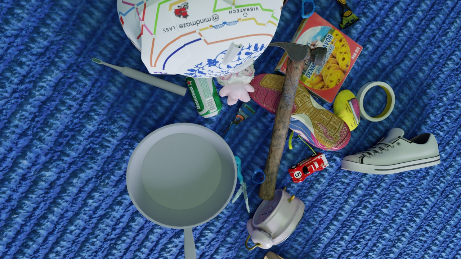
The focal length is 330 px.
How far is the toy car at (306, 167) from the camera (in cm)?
76.5
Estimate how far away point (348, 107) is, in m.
0.721
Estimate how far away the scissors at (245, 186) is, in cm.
71.0
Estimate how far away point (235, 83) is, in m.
0.654
